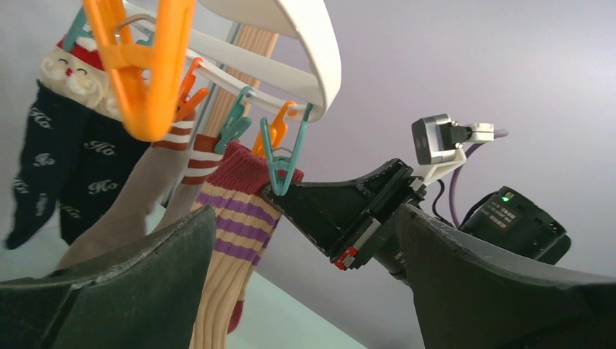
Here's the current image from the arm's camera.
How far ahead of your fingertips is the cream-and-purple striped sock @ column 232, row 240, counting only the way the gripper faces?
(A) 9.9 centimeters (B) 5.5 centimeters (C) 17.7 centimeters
(B)

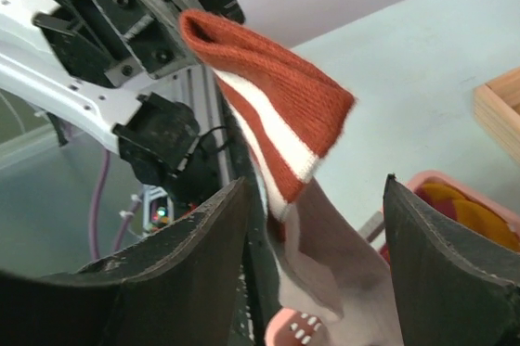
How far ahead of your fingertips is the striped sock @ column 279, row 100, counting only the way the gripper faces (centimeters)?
0.5 centimeters.

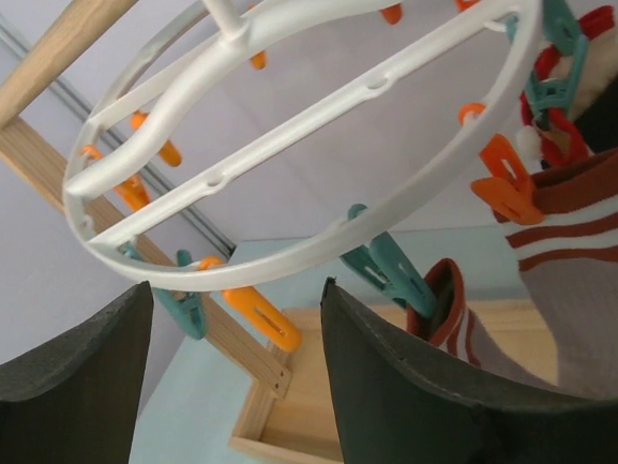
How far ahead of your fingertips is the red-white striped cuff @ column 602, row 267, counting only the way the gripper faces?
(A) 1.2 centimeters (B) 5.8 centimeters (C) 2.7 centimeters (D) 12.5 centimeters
(B)

